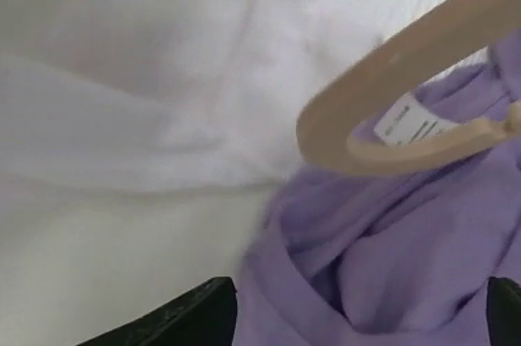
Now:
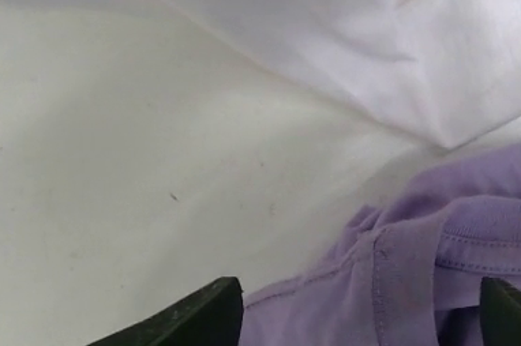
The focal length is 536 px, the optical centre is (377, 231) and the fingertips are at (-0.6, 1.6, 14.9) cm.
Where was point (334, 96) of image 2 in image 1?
[197, 186]
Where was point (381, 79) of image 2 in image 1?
[219, 160]
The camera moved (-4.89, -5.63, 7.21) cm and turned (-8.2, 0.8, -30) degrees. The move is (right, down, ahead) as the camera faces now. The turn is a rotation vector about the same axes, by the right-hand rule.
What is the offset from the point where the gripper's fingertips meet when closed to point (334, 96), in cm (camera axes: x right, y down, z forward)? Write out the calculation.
Same point in image 1: (197, 186)
Lens distortion: small
Corrected for the turn = (197, 186) rotated by (8.2, -0.8, 30) degrees = (251, 20)
Parallax in x = 251 − 334 = -83 px
Pixels from centre = 251 − 377 = -126 px
Depth = (focal length × move right − pixels from centre × move ahead) ÷ parallax = (536 × (-4.89) − (-126) × 7.21) ÷ (-83) = (-2621.04 − (-908.46)) ÷ (-83) = -1712.58 ÷ (-83) = 20.6 cm
Right of the camera = (x − centre x) × depth ÷ focal length = (334 − 377) × 20.6 ÷ 536 = -1.7 cm
Down from the camera = (y − centre y) × depth ÷ focal length = (96 − 231) × 20.6 ÷ 536 = -5.2 cm
From the fingertips = (right, down, depth) − fingertips = (-1.7, -5.2, 20.6) − (-0.6, 1.6, 14.9) = (-1.1, -6.8, 5.7) cm
Between the fingers? no
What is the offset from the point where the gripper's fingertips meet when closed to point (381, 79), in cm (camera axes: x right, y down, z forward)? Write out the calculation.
Same point in image 1: (219, 160)
Lens distortion: small
Corrected for the turn = (219, 160) rotated by (8.2, -0.8, 30) degrees = (284, 7)
Parallax in x = 284 − 381 = -97 px
Pixels from centre = 284 − 377 = -93 px
Depth = (focal length × move right − pixels from centre × move ahead) ÷ parallax = (536 × (-4.89) − (-93) × 7.21) ÷ (-97) = (-2621.04 − (-670.53)) ÷ (-97) = -1950.51 ÷ (-97) = 20.1 cm
Right of the camera = (x − centre x) × depth ÷ focal length = (381 − 377) × 20.1 ÷ 536 = 0.2 cm
Down from the camera = (y − centre y) × depth ÷ focal length = (79 − 231) × 20.1 ÷ 536 = -5.7 cm
From the fingertips = (right, down, depth) − fingertips = (0.2, -5.7, 20.1) − (-0.6, 1.6, 14.9) = (0.8, -7.3, 5.2) cm
Between the fingers? no
